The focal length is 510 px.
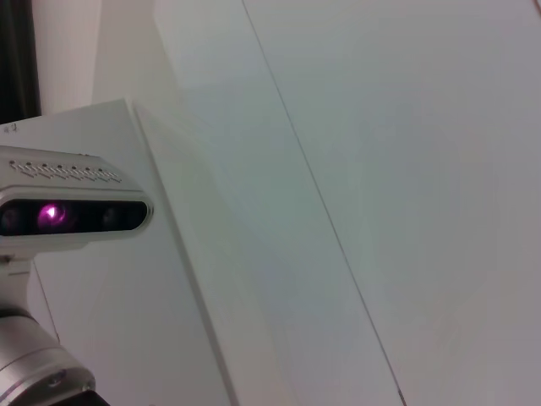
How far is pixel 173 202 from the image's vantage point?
136.1cm

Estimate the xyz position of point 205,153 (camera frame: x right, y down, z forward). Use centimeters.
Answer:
(-14.1, -10.3, 102.2)

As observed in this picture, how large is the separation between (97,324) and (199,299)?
26.0 cm

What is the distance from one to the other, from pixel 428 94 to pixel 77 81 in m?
1.988

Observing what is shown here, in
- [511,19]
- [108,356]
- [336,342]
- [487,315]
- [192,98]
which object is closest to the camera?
[511,19]

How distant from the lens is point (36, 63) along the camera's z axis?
3.216 m

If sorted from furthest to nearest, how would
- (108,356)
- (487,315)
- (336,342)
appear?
(108,356), (336,342), (487,315)

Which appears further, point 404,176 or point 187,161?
point 187,161

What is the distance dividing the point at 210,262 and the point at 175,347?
0.969ft

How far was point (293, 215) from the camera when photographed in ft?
2.473

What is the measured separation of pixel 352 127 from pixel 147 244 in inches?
37.26

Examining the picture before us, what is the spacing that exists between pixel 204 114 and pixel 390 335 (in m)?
0.550

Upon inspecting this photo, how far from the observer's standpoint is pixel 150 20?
1098 mm

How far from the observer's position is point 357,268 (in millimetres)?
643

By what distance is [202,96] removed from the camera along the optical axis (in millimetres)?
948

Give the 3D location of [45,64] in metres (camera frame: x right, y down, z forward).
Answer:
(-1.318, -0.800, 2.950)

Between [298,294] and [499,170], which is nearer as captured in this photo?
[499,170]

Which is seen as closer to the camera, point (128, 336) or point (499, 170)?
point (499, 170)

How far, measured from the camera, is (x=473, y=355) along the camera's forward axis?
50.8 centimetres

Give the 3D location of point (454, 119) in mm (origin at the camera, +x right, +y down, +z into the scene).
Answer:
(154, -74, 445)

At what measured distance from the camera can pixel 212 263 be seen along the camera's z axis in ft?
3.896

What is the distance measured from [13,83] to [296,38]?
11.416 ft

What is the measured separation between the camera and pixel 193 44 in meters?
0.912
